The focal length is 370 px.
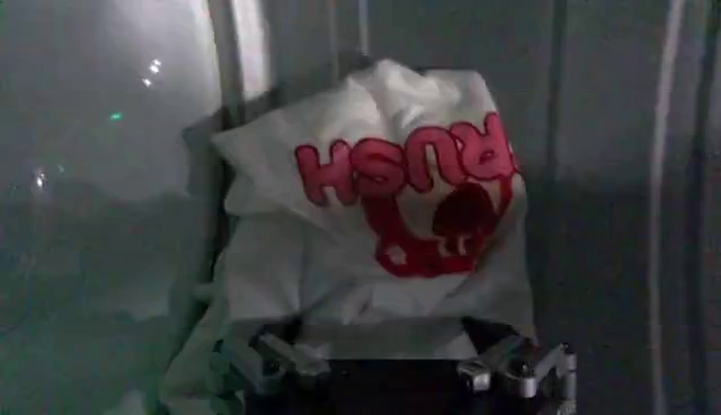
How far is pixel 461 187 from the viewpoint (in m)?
0.16

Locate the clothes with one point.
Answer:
(383, 213)

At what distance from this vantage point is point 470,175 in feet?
0.54
